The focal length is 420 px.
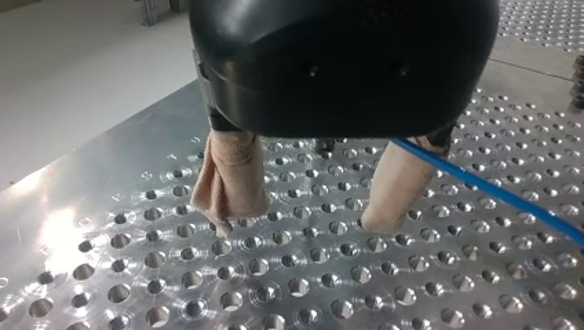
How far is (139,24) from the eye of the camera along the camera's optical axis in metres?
2.059

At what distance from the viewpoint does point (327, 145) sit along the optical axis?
10.00 inches

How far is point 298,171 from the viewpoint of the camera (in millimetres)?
236

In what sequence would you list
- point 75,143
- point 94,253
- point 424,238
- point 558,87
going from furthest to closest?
point 75,143 → point 558,87 → point 424,238 → point 94,253

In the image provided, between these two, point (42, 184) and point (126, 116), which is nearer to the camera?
point (42, 184)

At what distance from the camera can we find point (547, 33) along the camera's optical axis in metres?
0.429

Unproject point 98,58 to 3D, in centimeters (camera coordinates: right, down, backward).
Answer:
(-83.2, -50.3, -176.2)

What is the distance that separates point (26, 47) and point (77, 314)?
2050 mm

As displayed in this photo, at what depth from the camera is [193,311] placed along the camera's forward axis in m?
0.166

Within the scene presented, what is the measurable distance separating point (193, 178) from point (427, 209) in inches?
4.94

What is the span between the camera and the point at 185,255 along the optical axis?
0.187 metres

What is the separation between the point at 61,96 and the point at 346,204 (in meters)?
1.593

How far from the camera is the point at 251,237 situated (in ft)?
0.645

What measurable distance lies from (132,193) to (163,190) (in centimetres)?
1.5

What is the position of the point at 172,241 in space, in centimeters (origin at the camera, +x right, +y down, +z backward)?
(-5.7, 2.9, -19.2)

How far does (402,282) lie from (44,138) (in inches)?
56.28

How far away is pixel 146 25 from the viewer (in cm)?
204.5

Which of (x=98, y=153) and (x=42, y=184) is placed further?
(x=98, y=153)

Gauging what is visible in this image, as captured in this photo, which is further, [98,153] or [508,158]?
[508,158]

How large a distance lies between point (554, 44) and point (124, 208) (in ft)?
1.370

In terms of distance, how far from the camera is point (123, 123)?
0.261 metres

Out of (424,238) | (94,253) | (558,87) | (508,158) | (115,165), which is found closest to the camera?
(94,253)

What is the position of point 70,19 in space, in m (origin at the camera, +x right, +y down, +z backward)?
(-1.103, -0.774, -2.050)
